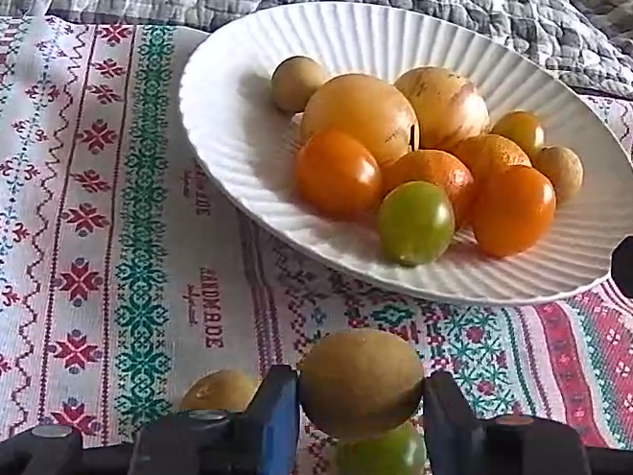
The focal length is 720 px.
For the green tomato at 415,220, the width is 3 centimeters.
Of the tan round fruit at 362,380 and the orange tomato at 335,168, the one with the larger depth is the orange tomato.
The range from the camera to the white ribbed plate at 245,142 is 29 centimeters.
